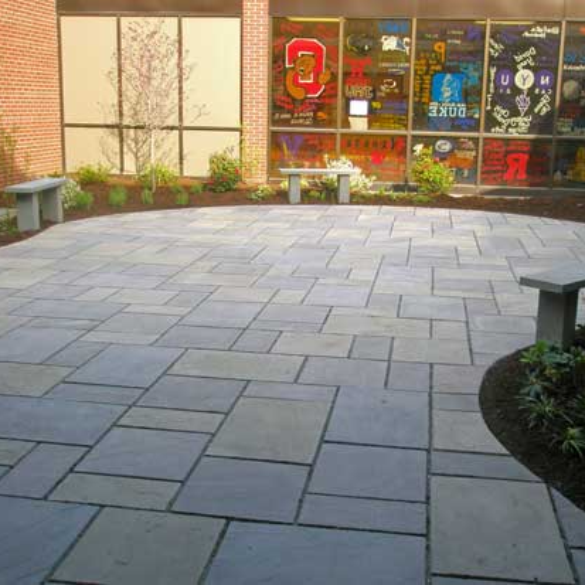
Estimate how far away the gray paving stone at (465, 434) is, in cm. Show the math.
Edge pixels: (432, 443), (504, 448)
Physical size ≈ 34.7 cm
Size in pixels = √((504 - 432)² + (448 - 443)²) = 72 px
Focal length ≈ 850 px
Depth = focal length × physical size / size in pixels = 850 × 34.7 / 72 = 409.7 cm
